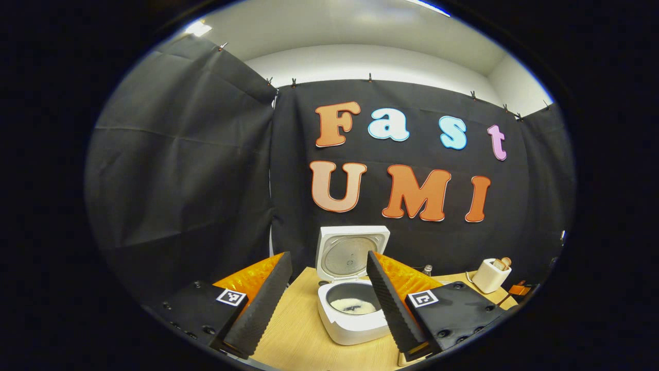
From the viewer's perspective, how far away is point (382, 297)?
8.7cm

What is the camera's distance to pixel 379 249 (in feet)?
1.661

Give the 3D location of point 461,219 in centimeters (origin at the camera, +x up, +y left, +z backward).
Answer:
(-20.6, -75.0, -69.9)

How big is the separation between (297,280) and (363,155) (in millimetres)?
842

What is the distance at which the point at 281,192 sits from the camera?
104.1 centimetres

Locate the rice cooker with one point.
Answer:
(352,316)

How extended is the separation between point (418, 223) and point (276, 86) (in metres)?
1.482

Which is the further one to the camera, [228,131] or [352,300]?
[228,131]

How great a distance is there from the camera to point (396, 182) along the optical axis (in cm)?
81.3

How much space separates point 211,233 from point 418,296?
804 mm

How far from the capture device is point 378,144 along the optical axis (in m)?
0.852

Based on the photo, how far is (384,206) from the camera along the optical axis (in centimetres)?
83.4

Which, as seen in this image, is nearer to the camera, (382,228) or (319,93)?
(382,228)

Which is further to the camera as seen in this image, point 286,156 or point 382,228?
point 286,156

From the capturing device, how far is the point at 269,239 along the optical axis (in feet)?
3.352

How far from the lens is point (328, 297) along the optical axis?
434 mm

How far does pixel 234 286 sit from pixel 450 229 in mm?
1000

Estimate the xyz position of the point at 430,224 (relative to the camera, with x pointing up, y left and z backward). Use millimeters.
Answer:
(-229, -551, -757)
